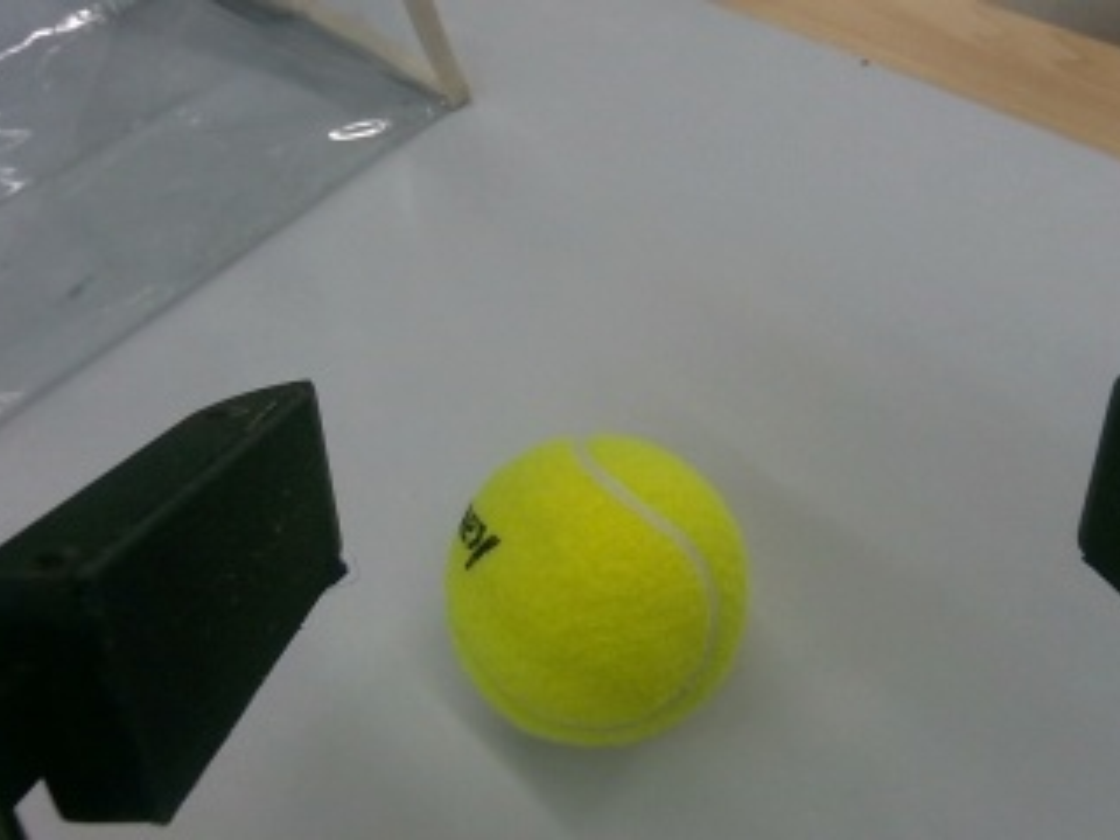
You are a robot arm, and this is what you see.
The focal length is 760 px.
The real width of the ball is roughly 6.2 cm.
